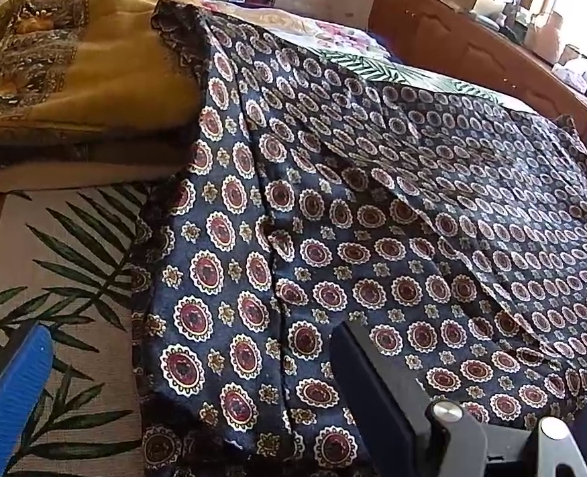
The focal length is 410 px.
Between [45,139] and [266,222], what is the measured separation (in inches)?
4.04

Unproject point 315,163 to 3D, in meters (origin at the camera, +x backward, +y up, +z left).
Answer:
(-0.211, 0.038, -0.012)

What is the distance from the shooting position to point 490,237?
24.1 cm

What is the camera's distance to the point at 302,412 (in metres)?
0.130

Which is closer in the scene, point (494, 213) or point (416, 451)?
point (416, 451)

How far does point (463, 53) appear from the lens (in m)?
1.603

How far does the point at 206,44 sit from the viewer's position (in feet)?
0.589

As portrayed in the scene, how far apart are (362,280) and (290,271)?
0.114 ft

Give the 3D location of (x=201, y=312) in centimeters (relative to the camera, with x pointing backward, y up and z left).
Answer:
(-12.8, -2.4, 2.8)

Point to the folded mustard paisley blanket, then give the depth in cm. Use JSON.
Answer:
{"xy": [79, 72], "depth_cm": 18.7}

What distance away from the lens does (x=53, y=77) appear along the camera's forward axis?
7.13 inches

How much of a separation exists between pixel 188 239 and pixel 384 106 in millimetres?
218

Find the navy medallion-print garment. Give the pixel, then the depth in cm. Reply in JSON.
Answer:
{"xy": [400, 239], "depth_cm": 20.4}

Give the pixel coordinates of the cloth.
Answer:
(558, 229)

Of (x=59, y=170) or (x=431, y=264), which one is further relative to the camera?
(x=431, y=264)

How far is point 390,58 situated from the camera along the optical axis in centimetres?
139.5

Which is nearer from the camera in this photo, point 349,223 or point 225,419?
point 225,419

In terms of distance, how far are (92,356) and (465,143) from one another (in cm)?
31.0

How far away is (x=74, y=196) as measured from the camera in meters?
0.178

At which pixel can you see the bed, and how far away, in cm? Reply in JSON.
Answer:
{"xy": [66, 440], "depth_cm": 10.7}

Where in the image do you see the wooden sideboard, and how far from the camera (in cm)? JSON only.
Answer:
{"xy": [469, 38], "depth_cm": 156.2}

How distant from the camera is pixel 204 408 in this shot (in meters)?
0.110
